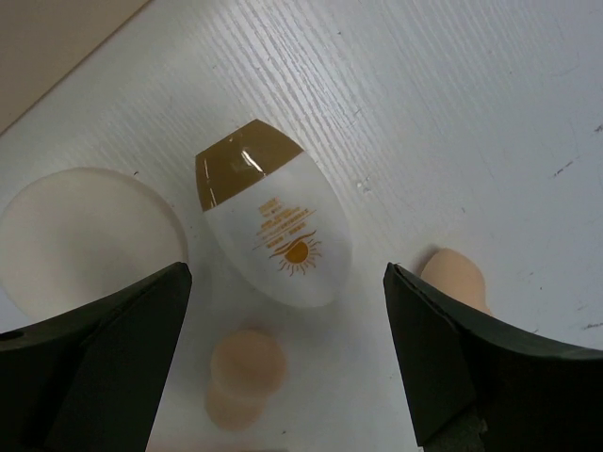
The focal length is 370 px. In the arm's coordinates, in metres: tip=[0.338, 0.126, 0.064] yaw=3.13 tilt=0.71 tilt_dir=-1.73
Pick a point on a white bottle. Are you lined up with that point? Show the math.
White bottle: pixel (275, 216)
Going straight down, the gripper lands at: (281, 255)
Offset right in the image ≈ -0.002 m
Offset up in the image ≈ 0.019 m
Image right, in the arm's axes = (cos(yaw), sin(yaw)) = (cos(3.13), sin(3.13)) = (-1.000, 0.012)
Image up, in the arm's axes = (-sin(yaw), cos(yaw)) = (-0.012, -1.000)
Move = offset right × image right + offset up × image up = -0.002 × (-1.000, 0.012) + 0.019 × (-0.012, -1.000) = (0.002, -0.019) m
Target = tip + move = (0.338, 0.126) + (0.002, -0.019) = (0.340, 0.107) m
Length of the move = √(0.002² + (-0.019)²) = 0.019 m
Lined up (within 0.02 m)? 0.019 < 0.02, so yes
